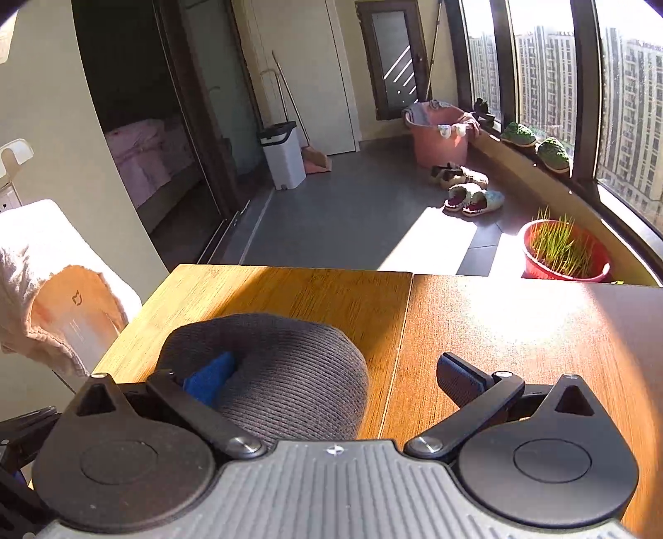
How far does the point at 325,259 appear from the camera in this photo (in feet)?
3.935

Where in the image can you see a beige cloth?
(46, 286)

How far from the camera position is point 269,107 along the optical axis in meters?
1.811

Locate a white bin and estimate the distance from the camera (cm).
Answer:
(284, 154), 159.5 cm

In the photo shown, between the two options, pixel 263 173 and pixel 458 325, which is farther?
pixel 263 173

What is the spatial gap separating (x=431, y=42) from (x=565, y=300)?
7.162 feet

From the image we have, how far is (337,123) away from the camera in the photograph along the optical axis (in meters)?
1.938

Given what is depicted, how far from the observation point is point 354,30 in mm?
1560

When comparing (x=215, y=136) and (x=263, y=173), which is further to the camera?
(x=263, y=173)

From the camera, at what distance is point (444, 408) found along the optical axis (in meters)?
0.155

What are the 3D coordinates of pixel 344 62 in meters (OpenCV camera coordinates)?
(0.053, -1.409, 1.671)

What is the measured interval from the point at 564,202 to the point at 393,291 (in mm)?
1160

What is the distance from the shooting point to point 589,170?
0.849 meters

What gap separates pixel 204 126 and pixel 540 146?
1.503 metres

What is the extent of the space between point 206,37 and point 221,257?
1377 mm

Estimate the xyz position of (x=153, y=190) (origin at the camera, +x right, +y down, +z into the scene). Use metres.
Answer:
(-1.054, -0.504, 1.505)

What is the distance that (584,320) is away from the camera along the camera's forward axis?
0.557ft

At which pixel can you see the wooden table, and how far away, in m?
[518, 332], 0.178 m

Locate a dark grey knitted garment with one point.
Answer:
[286,369]

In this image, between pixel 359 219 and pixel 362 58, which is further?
pixel 362 58

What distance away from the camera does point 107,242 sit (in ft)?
1.817

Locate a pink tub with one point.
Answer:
[439, 137]
